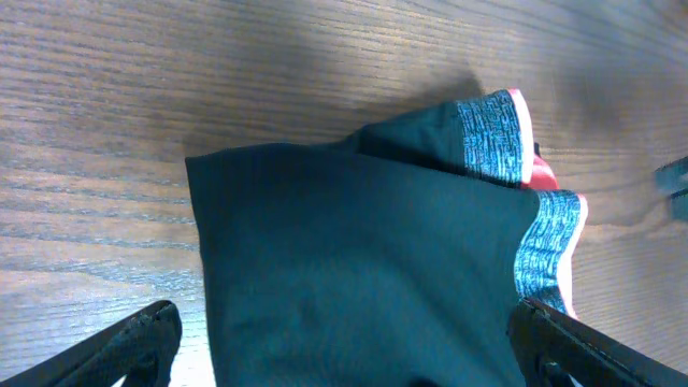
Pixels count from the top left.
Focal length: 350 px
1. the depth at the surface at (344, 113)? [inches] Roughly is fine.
approx. 9 in
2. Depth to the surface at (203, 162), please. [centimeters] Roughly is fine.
approx. 19 cm
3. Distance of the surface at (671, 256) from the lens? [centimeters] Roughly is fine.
approx. 36 cm
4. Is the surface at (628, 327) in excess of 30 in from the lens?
no
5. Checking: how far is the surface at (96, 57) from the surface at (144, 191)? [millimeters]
approx. 75 mm
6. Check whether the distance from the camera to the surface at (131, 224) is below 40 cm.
yes
